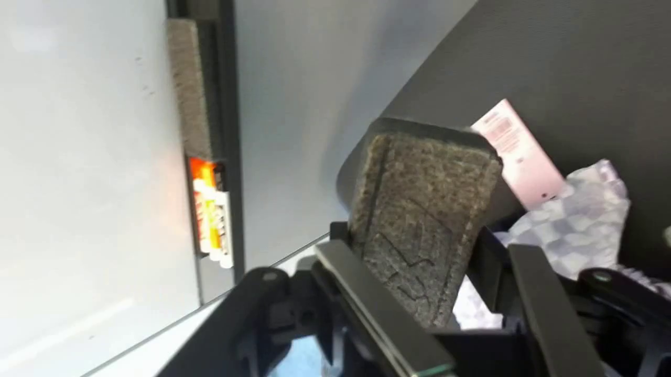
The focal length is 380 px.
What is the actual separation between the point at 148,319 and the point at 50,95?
1.011 feet

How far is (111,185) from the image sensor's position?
1.282 feet

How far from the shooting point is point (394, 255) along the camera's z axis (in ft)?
0.474

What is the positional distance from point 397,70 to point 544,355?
67.9 centimetres

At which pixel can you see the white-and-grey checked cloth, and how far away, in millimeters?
(572, 225), 300 millimeters

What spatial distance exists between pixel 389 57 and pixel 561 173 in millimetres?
410

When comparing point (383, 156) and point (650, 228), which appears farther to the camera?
point (650, 228)

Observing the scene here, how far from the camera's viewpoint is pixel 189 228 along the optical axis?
1.597 ft

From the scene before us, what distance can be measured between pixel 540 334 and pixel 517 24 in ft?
1.054

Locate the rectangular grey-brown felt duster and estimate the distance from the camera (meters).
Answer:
(425, 191), 0.137 meters

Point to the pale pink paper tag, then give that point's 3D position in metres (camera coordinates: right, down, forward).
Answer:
[519,155], at (0.172, -0.033, 0.361)

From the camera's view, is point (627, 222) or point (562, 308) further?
point (627, 222)

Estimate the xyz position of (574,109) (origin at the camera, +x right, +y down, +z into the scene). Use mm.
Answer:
(200, -68, 324)

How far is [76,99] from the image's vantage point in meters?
0.337

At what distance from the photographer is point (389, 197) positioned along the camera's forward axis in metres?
0.139

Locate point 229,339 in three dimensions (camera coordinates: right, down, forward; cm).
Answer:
(-2.4, 3.3, 8.5)

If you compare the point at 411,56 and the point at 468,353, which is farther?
the point at 411,56

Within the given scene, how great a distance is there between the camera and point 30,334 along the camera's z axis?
0.403 meters

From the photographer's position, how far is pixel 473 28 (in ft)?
1.175

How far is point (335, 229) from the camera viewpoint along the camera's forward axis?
0.156 m
